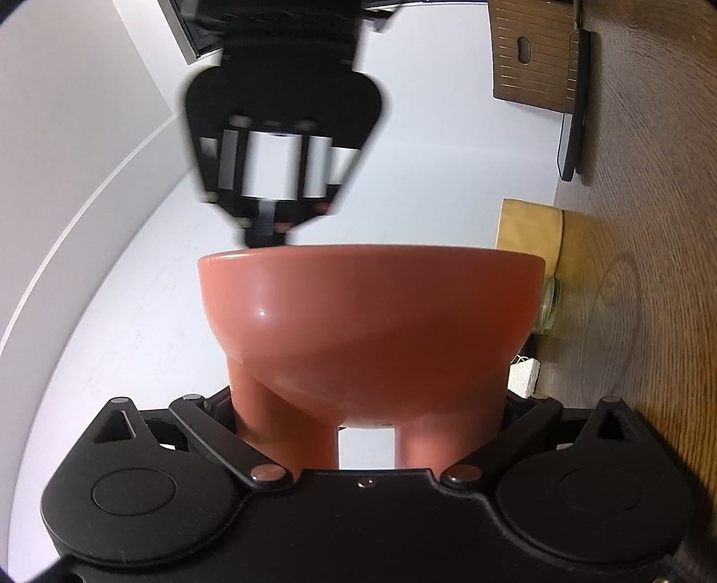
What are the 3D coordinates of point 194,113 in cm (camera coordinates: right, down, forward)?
(-10.0, -10.3, 14.9)

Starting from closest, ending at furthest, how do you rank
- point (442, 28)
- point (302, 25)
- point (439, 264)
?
point (439, 264)
point (302, 25)
point (442, 28)

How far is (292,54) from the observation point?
0.141m

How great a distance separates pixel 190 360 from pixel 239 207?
2.835 ft

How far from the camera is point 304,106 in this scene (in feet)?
0.515

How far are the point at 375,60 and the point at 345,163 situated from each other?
121.4cm

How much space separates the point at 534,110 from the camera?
95.9 centimetres

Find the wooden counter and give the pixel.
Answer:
[650, 251]

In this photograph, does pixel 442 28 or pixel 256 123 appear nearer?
pixel 256 123

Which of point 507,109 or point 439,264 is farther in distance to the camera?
point 507,109

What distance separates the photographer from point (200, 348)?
0.885m

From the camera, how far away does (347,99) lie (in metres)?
0.156

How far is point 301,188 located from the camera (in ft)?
0.573

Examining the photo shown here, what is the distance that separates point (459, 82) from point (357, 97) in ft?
3.748

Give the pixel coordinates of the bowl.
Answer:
(372,323)

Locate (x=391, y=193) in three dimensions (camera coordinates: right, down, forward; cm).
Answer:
(6.6, -32.5, 102.5)

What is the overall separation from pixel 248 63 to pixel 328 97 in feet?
0.166

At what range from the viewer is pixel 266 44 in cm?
13.5

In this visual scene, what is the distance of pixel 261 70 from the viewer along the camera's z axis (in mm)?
144
